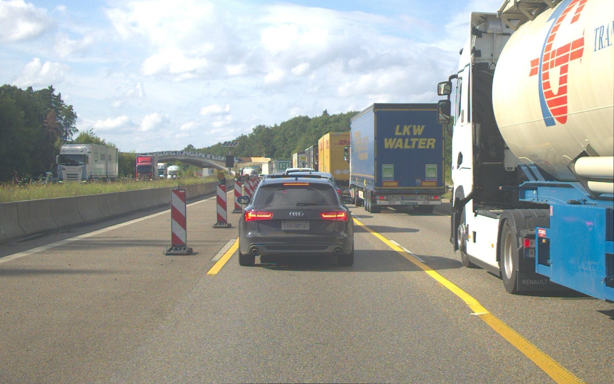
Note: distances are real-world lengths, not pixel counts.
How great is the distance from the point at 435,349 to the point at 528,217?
159 inches

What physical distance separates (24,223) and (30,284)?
10.2 metres

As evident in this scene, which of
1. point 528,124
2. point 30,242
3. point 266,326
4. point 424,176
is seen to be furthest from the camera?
point 424,176

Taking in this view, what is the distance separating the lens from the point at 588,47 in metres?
10.0

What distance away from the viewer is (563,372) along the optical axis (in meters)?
8.56

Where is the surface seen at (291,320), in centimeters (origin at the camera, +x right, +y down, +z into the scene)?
(-14, 135, 1123)

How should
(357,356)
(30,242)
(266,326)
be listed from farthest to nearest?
(30,242) > (266,326) > (357,356)

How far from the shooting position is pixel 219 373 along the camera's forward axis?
8383 mm

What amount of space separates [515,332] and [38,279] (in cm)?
753

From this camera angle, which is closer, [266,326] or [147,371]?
[147,371]

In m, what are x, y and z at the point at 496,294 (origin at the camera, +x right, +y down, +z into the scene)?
(2.41, 1.33, 13.78)

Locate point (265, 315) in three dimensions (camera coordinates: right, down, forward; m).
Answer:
(-0.42, 1.34, 11.64)

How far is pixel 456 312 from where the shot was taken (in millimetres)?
12066

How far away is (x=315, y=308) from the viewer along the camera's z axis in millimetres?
12364

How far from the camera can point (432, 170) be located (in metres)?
39.3

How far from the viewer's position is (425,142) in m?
39.3

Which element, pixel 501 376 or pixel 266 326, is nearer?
pixel 501 376

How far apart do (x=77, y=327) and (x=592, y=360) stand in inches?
193

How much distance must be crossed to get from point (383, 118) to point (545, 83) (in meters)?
27.0

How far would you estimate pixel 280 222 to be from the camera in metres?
16.6

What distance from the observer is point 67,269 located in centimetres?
1692

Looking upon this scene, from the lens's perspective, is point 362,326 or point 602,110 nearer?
point 602,110

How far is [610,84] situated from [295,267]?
28.9ft
